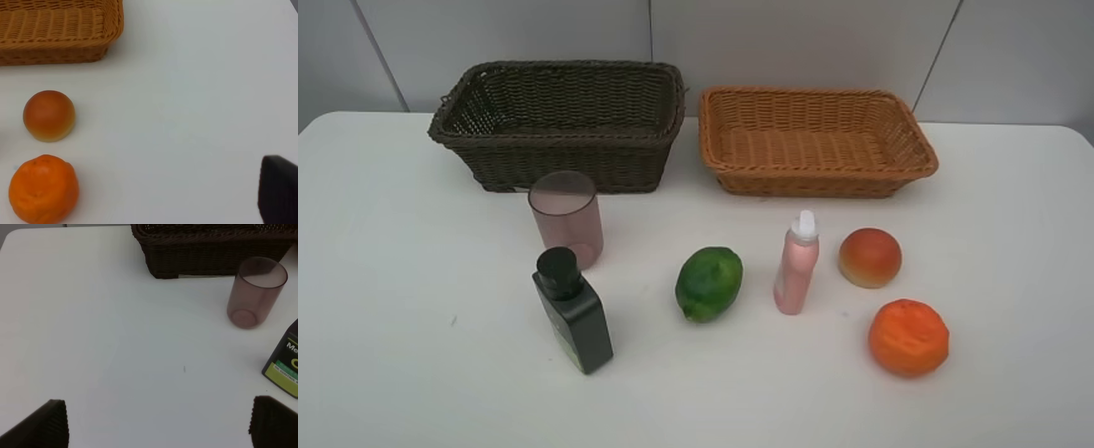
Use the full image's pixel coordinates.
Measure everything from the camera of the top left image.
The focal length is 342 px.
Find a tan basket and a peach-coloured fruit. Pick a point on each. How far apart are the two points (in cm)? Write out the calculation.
Tan basket: at (31, 52), depth ≈ 50.7 cm
Peach-coloured fruit: at (48, 115), depth ≈ 41.9 cm
Gap across the image ≈ 9.6 cm
Depth gap = 50.7 - 41.9 = 8.8 cm
Straight-line distance = √(gap across the image² + depth gap²) = √(9.6² + 8.8²) = 13.0 cm
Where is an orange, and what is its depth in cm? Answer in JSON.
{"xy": [43, 188], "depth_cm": 34.4}
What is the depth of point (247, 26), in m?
0.590
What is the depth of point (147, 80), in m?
0.515
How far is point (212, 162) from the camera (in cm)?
41.6
